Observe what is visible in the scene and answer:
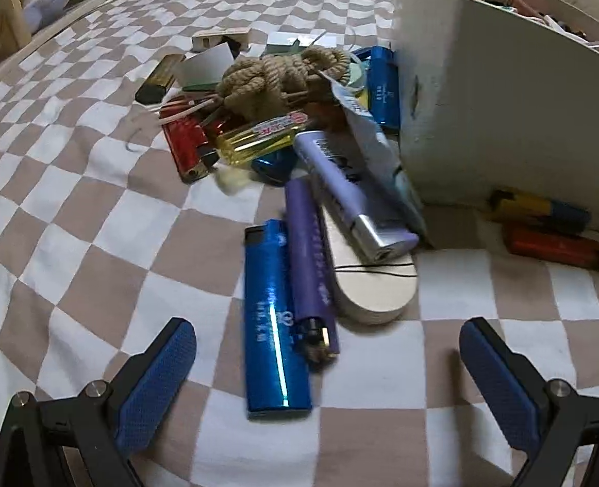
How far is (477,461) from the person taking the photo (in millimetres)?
84

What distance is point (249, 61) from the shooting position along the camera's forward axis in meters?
0.160

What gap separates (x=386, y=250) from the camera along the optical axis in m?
0.118

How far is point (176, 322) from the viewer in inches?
4.09

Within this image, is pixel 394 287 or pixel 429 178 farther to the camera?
pixel 429 178

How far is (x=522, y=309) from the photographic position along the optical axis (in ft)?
0.398

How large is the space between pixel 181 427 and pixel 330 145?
140 millimetres

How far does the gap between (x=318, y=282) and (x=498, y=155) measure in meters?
0.108

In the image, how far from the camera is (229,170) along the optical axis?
0.557 feet

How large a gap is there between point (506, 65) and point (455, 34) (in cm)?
2.5

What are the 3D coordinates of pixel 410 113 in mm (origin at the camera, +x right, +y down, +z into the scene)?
(62, -74, 161)

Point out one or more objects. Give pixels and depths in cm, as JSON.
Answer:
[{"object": "blue lighter", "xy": [273, 315], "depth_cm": 11.2}, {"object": "box", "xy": [549, 118], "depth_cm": 10.2}]

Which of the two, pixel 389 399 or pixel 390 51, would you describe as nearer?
pixel 389 399

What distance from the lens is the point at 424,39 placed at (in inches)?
5.13

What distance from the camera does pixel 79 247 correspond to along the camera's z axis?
131 mm

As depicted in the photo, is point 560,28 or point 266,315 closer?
point 266,315

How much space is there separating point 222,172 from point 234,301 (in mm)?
77

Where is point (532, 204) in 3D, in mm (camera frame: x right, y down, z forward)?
(130, -21, 142)
